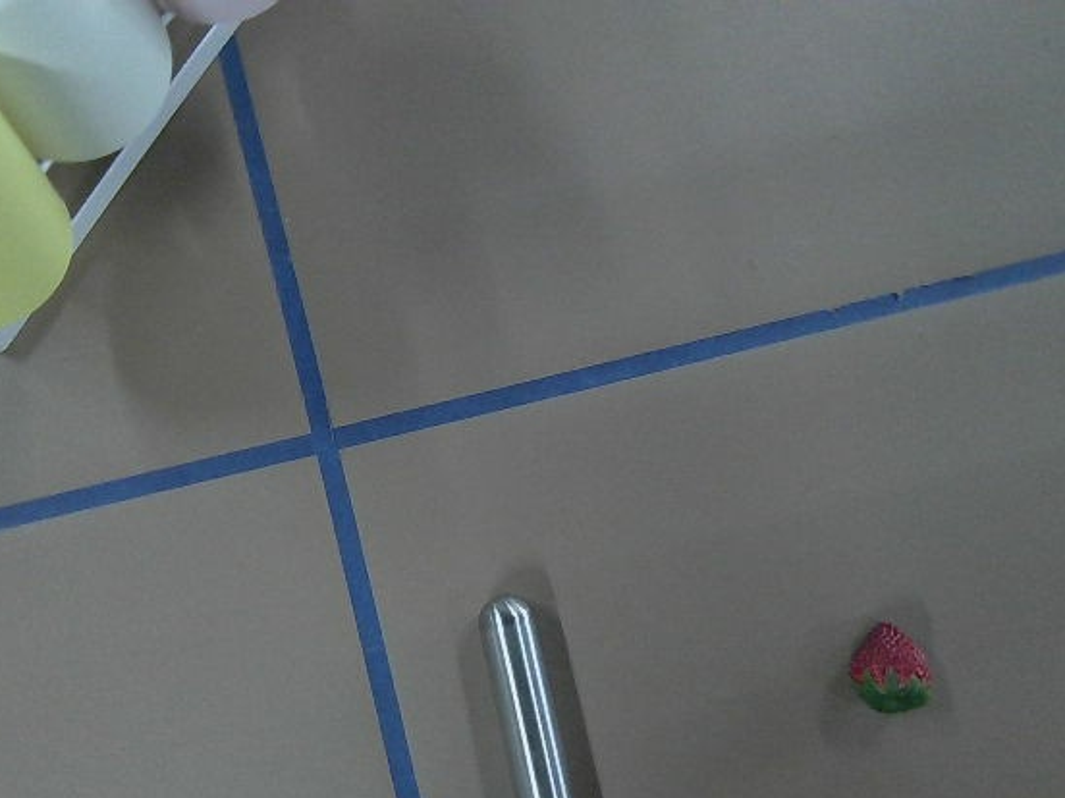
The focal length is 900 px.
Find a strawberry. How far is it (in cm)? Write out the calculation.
Position in the image: (890, 669)
Opposite edges: (864, 700), (918, 647)
Span in the image = √((918 − 864)² + (700 − 647)²) = 76 px
True span ≈ 3.1 cm
Depth = focal length × true span ÷ span in the image = 900 × 3.1 ÷ 76 = 36.7 cm
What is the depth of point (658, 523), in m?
0.395
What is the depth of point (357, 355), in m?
0.398
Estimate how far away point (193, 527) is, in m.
0.390
